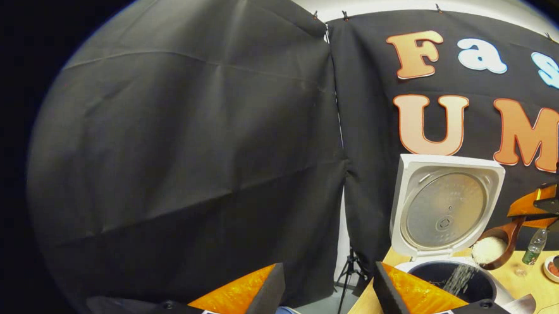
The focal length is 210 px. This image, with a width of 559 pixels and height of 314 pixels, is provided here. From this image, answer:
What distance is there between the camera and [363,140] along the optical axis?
3.230 feet

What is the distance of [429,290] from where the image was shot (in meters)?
0.06

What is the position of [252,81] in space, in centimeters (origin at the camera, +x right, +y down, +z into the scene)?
(-9.8, -27.7, 61.7)

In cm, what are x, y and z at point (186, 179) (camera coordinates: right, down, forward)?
(-22.0, 5.1, 43.8)

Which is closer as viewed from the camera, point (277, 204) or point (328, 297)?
point (277, 204)

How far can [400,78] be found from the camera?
79.3 centimetres

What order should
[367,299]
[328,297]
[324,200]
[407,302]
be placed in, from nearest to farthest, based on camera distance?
1. [407,302]
2. [367,299]
3. [324,200]
4. [328,297]

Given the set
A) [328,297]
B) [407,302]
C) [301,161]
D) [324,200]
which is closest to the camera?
[407,302]

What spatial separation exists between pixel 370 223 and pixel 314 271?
0.47 m

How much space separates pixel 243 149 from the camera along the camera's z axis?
0.57 meters

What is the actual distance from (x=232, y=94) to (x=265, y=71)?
0.20 m

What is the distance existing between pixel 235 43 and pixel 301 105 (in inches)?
15.22

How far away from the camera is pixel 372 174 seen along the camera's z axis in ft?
3.20

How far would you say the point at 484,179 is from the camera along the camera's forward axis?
241 mm

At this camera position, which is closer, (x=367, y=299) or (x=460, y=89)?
(x=367, y=299)

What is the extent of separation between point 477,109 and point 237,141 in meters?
0.91

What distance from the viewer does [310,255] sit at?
859 mm

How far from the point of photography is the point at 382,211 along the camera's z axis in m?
0.95

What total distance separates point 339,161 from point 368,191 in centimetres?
25.4

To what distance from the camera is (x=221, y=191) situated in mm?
505

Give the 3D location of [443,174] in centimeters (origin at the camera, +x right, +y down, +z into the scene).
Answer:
(29.4, 2.5, 27.8)

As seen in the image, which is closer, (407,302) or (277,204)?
(407,302)

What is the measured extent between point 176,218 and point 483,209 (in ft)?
2.28
